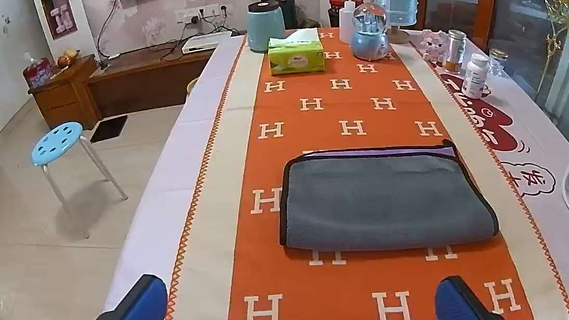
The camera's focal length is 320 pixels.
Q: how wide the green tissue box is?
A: 131 millimetres
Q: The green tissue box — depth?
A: 717 millimetres
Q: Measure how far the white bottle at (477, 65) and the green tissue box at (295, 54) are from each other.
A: 427 millimetres
